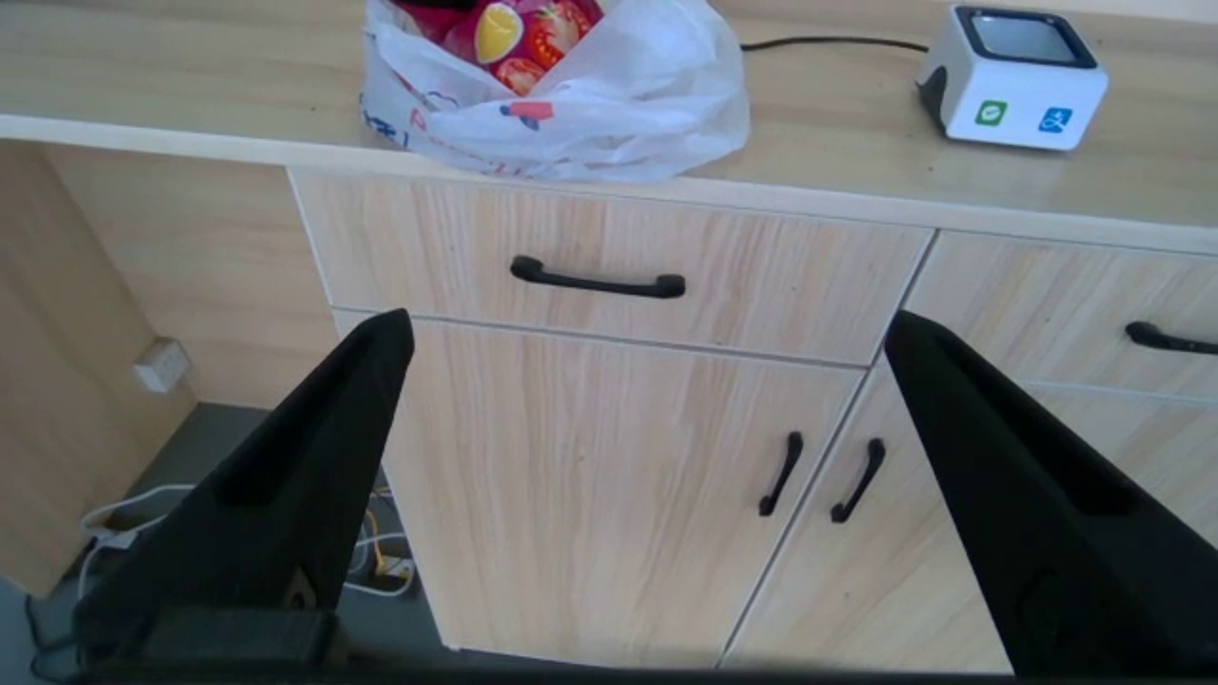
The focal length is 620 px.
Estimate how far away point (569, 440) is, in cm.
61.1
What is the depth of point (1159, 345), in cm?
45.0
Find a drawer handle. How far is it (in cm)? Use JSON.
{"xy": [667, 288], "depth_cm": 45.9}
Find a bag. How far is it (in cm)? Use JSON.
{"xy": [632, 115], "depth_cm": 36.3}
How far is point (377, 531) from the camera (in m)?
1.19
